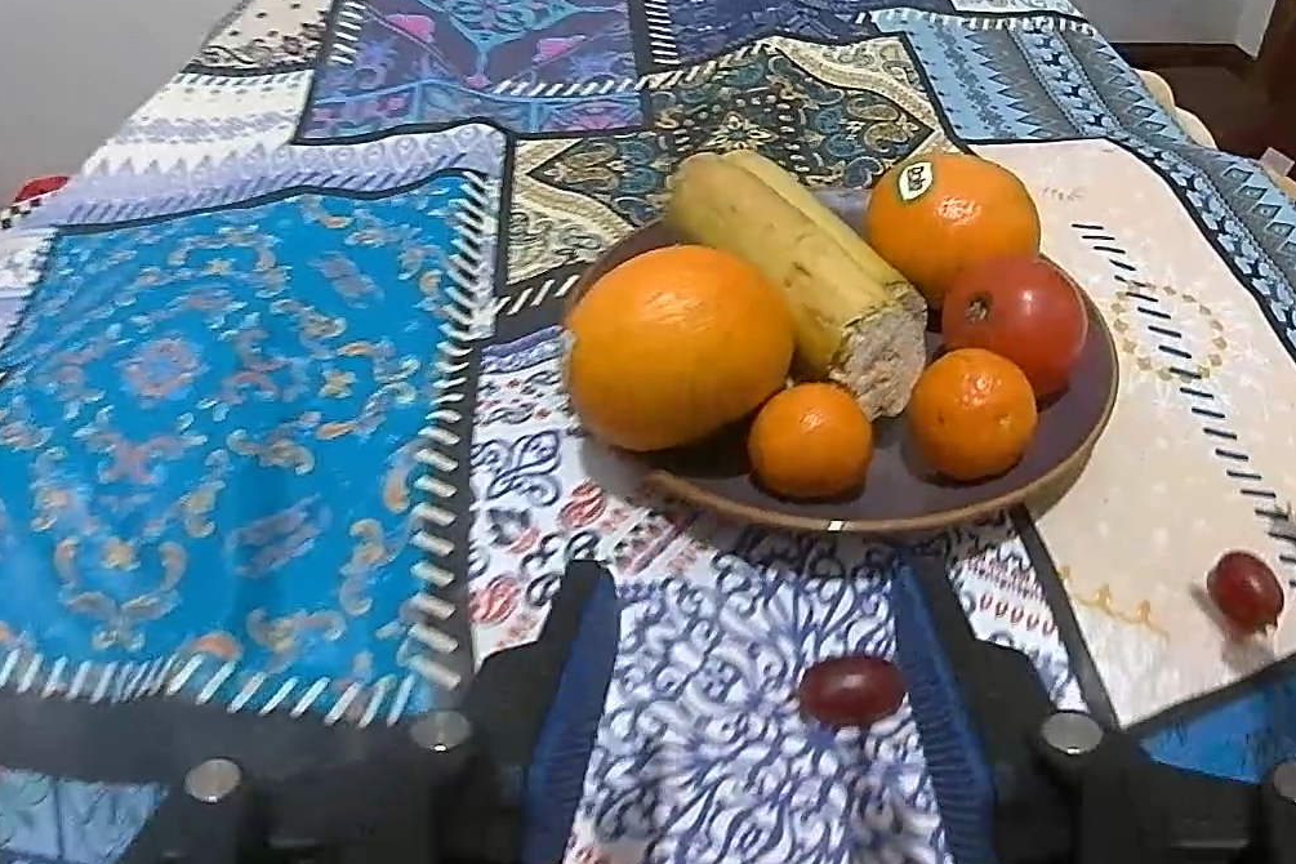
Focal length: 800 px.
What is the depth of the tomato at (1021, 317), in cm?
25.4
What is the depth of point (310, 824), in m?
0.062
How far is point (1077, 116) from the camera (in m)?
0.434
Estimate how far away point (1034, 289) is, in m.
0.236
